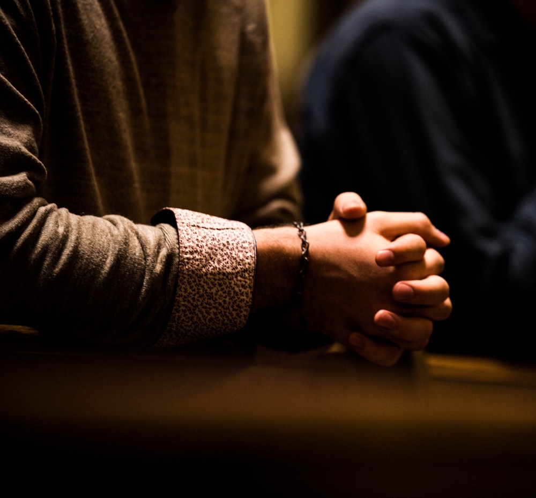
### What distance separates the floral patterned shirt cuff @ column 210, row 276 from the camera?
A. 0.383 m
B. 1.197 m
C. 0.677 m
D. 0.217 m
C

